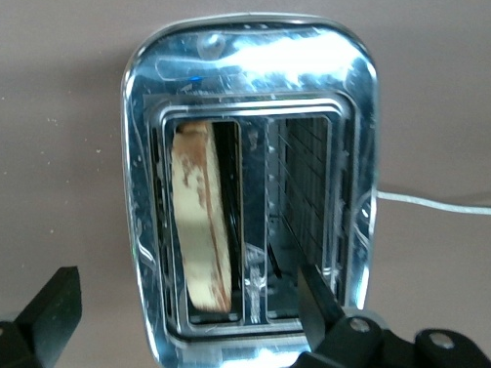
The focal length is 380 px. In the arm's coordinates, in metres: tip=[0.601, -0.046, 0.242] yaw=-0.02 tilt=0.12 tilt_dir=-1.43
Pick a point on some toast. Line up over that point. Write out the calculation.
Toast: at (197, 223)
Going straight down, the gripper lands at: (192, 215)
Offset right in the image ≈ 0.003 m
Offset up in the image ≈ -0.006 m
Image right, in the arm's axes = (cos(yaw), sin(yaw)) = (cos(-0.02), sin(-0.02)) = (1.000, -0.020)
Image up, in the arm's axes = (-sin(yaw), cos(yaw)) = (0.020, 1.000)
Move = offset right × image right + offset up × image up = 0.003 × (1.000, -0.020) + (-0.006) × (0.020, 1.000) = (0.003, -0.006) m
New position = tip + move = (0.601, -0.046) + (0.003, -0.006) = (0.604, -0.052) m
Distance to move = √(0.003² + (-0.006)²) = 0.007 m
Lined up before the move (within 0.02 m)? 0.007 < 0.02, so yes
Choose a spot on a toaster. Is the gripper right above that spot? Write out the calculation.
Toaster: at (348, 144)
Going straight down, the gripper lands at: (192, 215)
Offset right in the image ≈ 0.092 m
Offset up in the image ≈ 0.038 m
Image right, in the arm's axes = (cos(yaw), sin(yaw)) = (cos(-0.02), sin(-0.02)) = (1.000, -0.020)
Image up, in the arm's axes = (-sin(yaw), cos(yaw)) = (0.020, 1.000)
Move = offset right × image right + offset up × image up = 0.092 × (1.000, -0.020) + 0.038 × (0.020, 1.000) = (0.093, 0.036) m
New position = tip + move = (0.601, -0.046) + (0.093, 0.036) = (0.694, -0.010) m
Distance to move = √(0.093² + 0.036²) = 0.100 m
Lined up (within 0.02 m)? 0.100 ≥ 0.02, so no
